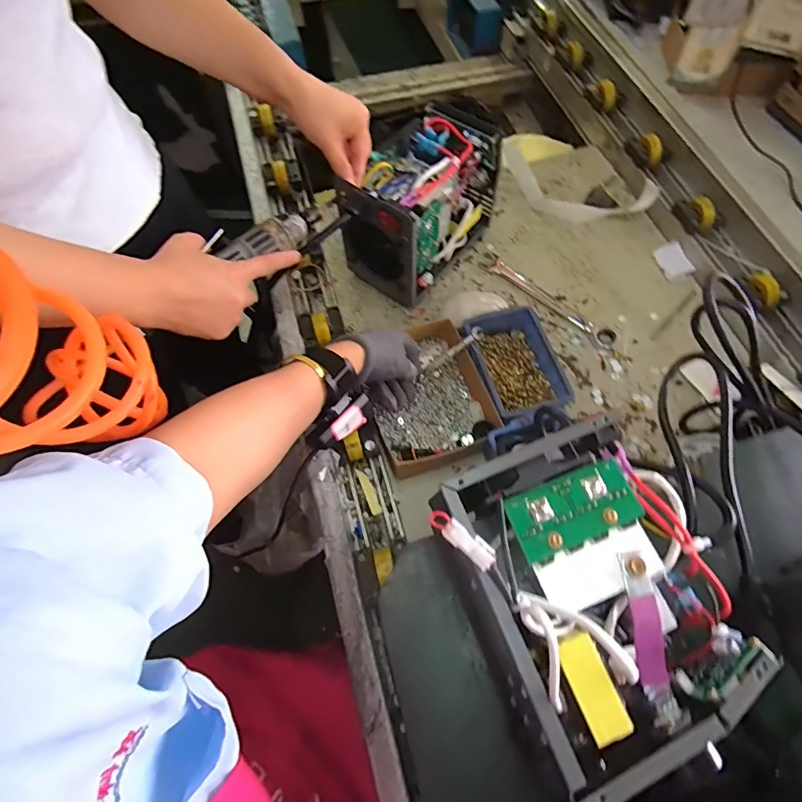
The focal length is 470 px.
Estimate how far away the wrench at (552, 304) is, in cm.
66.7
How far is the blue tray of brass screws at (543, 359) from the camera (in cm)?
59.7
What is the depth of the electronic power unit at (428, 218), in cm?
63.8
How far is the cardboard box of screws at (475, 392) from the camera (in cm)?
57.1
